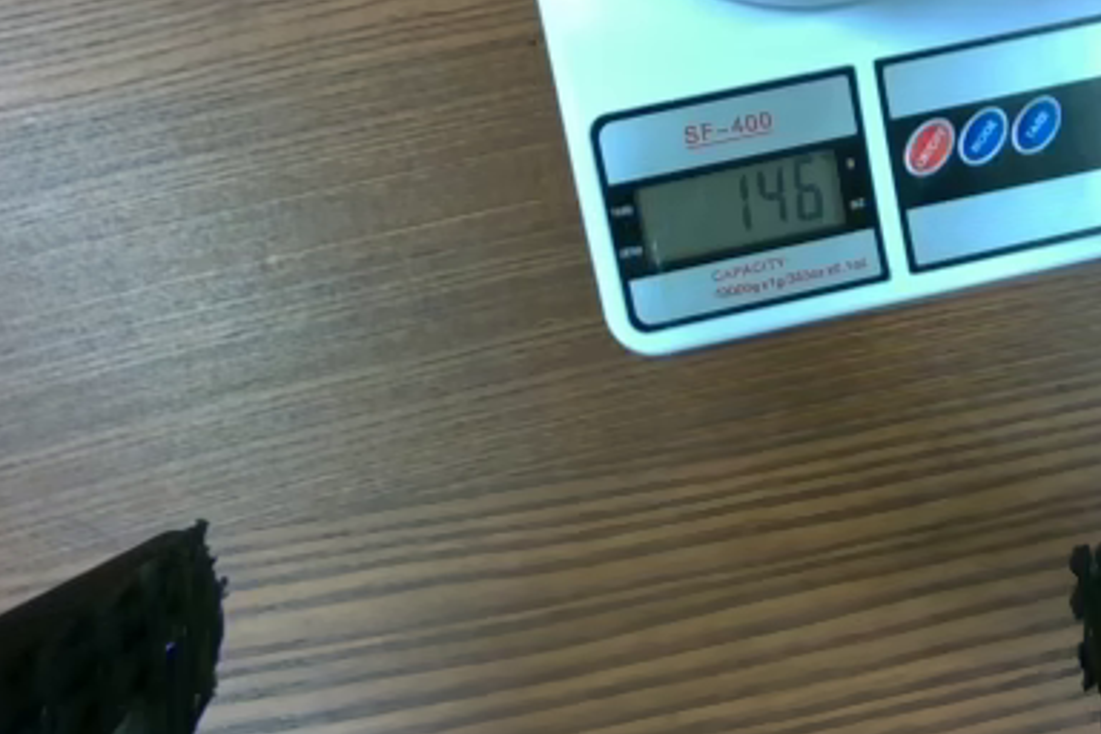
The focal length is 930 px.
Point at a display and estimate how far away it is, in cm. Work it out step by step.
Position in the image: (764, 202)
Edges: (643, 229), (839, 186)
Size in the image = sqrt((839 - 643)^2 + (229 - 186)^2) = 201 px
Physical size ≈ 5.1 cm
Distance = focal length * physical size / size in the image = 930 * 5.1 / 201 = 23.6 cm
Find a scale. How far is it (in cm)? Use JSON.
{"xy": [878, 153], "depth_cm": 23.7}
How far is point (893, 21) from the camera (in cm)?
23.3
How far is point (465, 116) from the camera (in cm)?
25.0
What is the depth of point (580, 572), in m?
0.252
